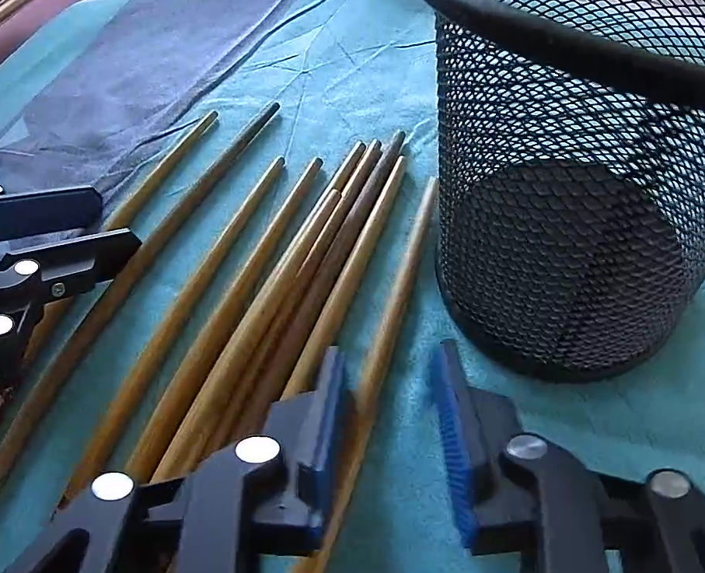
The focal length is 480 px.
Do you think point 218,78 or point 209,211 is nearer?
point 209,211

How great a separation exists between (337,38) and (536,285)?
0.18m

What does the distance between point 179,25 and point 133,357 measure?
0.22 m

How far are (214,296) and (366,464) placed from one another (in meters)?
0.07

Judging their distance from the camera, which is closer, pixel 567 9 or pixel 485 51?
pixel 485 51

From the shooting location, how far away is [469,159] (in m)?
0.08

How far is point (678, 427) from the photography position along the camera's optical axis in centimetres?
9.8

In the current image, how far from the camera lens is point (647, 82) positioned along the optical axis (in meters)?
0.04

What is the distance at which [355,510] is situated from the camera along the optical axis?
0.340ft

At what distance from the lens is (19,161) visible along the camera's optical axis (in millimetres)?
207

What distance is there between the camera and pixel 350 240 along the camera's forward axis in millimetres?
145

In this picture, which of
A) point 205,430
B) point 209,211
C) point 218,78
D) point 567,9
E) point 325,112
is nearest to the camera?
point 567,9

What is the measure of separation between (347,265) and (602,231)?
0.08m

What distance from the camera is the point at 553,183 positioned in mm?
68

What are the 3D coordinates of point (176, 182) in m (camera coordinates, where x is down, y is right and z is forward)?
(-0.039, -0.069, 0.172)

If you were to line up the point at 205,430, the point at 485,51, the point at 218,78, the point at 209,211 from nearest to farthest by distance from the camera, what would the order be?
the point at 485,51 < the point at 205,430 < the point at 209,211 < the point at 218,78

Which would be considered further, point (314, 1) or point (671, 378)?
point (314, 1)

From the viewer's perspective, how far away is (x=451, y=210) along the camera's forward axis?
10.2 centimetres

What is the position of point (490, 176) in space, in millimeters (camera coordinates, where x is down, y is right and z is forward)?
(-19, 24, 79)

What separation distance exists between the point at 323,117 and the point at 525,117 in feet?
0.43

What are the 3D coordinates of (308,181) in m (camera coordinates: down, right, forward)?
(-0.036, -0.015, 0.161)

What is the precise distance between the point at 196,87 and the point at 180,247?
99 millimetres

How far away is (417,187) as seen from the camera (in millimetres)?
153
